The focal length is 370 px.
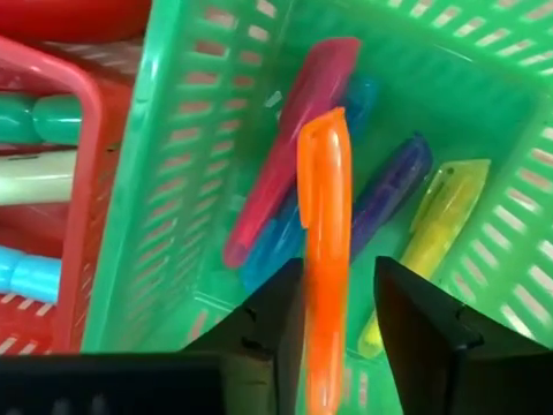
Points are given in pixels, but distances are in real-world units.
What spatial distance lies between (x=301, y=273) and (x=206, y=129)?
4.8 cm

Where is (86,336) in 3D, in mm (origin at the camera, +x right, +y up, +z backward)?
(-50, -34, -102)

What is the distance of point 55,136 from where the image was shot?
126 millimetres

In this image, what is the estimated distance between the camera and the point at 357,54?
11.4 centimetres

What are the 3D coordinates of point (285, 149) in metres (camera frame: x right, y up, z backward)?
(0.003, 0.019, -0.119)

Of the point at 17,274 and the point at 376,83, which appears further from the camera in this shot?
the point at 17,274

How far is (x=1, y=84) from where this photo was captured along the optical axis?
0.14 m

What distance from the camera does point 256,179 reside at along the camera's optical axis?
0.422ft

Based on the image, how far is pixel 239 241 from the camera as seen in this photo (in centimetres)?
13.4

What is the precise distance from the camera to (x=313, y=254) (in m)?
0.10

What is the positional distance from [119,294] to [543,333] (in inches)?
4.31

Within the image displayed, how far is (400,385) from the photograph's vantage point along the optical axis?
0.08 metres

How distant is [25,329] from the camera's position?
0.470 feet

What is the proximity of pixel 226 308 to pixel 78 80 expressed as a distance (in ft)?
0.34

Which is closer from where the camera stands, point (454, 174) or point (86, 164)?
point (86, 164)

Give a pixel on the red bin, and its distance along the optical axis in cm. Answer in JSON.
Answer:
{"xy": [76, 247], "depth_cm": 9.2}

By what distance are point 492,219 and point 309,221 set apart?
6.8 centimetres

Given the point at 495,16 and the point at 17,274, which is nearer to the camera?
the point at 495,16

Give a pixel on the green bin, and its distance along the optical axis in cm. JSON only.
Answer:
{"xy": [514, 105], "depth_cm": 11.0}
